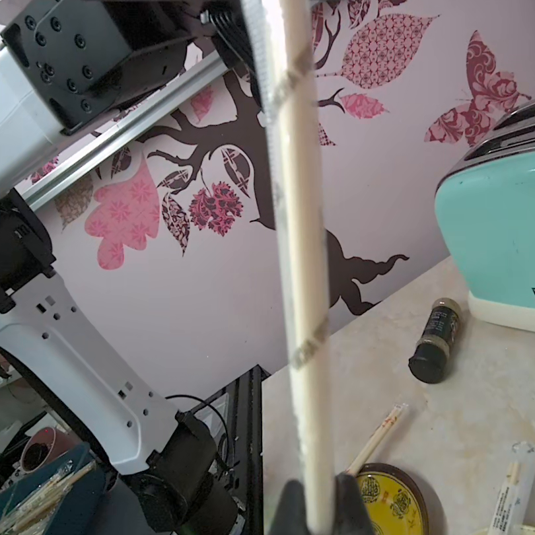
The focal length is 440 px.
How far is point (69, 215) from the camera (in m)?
0.70
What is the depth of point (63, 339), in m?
0.39
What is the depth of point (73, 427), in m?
0.42
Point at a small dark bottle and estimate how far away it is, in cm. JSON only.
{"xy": [428, 361], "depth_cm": 51.9}
